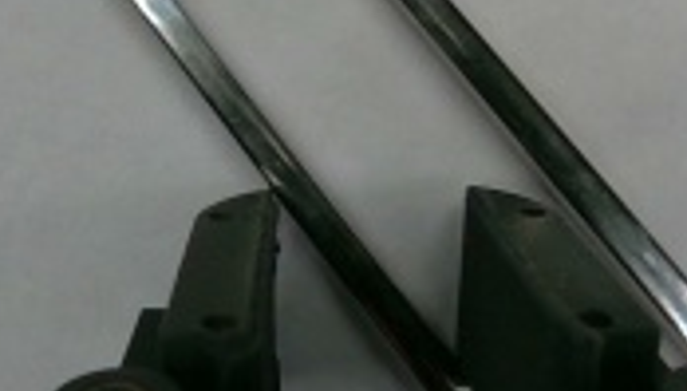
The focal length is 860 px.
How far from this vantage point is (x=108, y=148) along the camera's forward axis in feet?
0.346

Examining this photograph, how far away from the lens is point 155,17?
10.5cm

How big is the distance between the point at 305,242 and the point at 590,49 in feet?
0.141

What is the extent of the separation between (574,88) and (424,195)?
0.023 m

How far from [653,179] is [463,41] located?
3.0 centimetres

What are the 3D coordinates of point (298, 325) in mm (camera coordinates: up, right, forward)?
(-17, -6, 109)

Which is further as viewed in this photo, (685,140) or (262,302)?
(685,140)

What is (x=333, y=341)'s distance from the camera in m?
0.110

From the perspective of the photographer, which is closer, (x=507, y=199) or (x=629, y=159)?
(x=507, y=199)

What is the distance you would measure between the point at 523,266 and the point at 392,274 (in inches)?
1.34

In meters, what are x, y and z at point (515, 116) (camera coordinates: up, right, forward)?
(0.010, 0.021, 0.109)

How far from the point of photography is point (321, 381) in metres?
0.110

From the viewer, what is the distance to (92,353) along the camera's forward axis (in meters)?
0.107

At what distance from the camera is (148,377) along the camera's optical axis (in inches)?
2.86

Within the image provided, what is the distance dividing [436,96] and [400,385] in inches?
1.46

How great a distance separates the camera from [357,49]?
10.7cm

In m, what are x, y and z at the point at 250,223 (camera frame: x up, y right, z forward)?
(-0.003, -0.010, 0.089)

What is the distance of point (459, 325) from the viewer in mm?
107

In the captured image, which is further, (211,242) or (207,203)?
(207,203)

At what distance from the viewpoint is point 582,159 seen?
110 mm

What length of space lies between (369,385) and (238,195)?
30 millimetres
